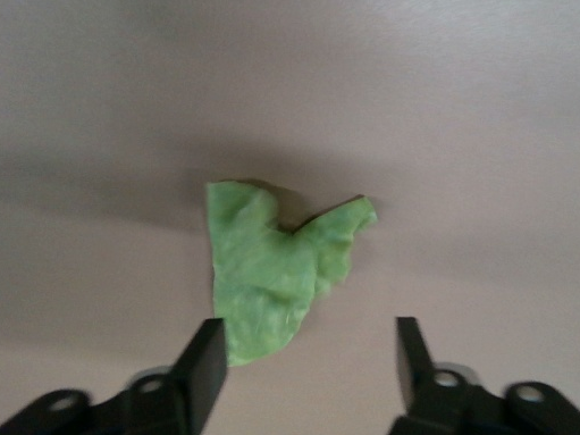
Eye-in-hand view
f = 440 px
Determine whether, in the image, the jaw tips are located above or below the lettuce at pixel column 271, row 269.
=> below
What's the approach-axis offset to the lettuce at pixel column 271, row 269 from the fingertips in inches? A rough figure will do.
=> 3 inches
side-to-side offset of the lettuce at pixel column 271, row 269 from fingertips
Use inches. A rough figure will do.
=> 1 inch to the left
